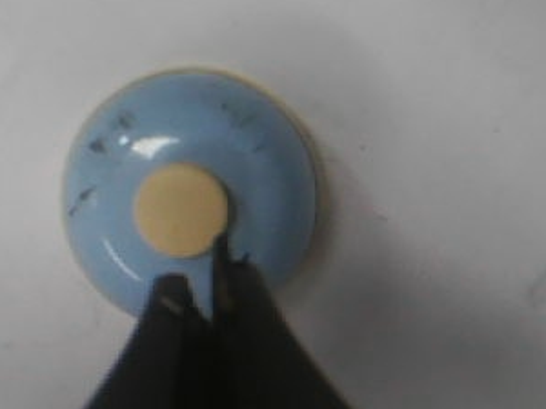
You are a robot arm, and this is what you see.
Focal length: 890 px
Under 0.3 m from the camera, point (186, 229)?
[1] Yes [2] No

1

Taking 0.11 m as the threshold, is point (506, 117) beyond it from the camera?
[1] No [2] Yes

2

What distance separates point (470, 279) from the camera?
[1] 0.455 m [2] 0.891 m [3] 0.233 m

3

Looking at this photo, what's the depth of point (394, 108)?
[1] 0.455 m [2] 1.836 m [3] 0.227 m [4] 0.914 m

3

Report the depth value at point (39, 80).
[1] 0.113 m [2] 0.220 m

2

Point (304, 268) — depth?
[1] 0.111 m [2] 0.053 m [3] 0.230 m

3

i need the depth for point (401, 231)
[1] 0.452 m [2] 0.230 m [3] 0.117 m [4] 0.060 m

2

